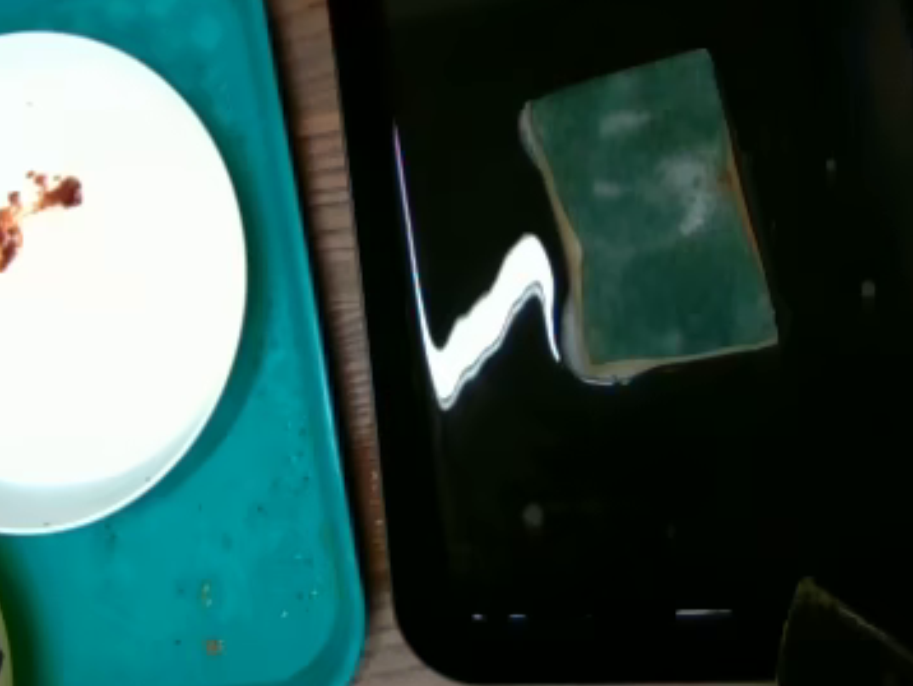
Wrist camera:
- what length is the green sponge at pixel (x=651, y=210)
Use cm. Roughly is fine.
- 10cm
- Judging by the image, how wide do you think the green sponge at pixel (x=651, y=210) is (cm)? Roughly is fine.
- 6cm
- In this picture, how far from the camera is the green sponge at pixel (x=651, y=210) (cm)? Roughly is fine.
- 27cm
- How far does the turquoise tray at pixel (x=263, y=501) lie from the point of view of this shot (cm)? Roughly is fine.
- 30cm
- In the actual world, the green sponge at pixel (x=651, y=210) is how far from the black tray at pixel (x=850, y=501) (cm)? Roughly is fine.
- 11cm
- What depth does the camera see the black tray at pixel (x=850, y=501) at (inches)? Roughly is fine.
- 10in
